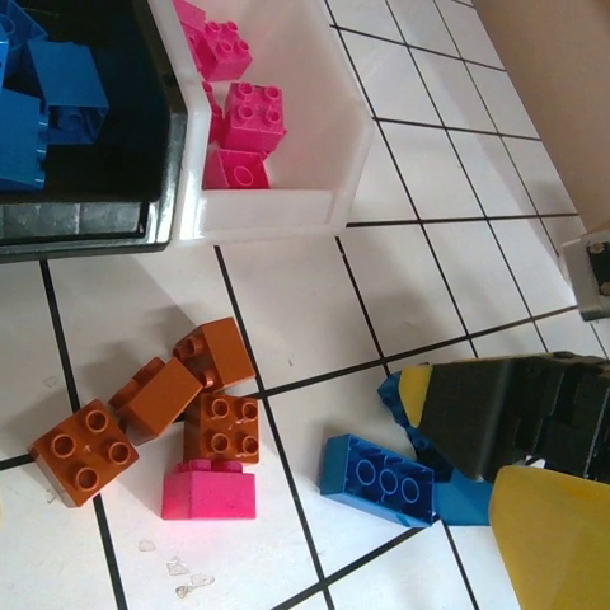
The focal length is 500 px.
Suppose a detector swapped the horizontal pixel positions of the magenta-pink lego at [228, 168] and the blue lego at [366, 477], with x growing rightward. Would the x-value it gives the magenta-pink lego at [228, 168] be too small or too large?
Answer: Too large
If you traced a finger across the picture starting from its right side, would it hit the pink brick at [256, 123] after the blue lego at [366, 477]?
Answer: Yes
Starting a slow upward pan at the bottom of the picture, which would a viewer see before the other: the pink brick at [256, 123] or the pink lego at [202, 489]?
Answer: The pink lego
